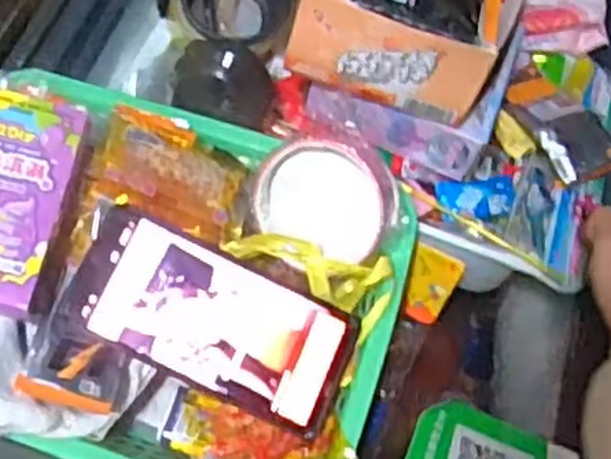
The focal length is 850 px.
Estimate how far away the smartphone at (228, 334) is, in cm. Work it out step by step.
Opposite edges: (82, 260), (339, 383)
Actual span parallel to the image plane: about 16.8 cm
Span in pixels = sqrt((339 - 82)^2 + (383 - 260)^2) = 285 px
Depth = focal length * actual span / span in pixels = 850 * 16.8 / 285 = 50.1 cm
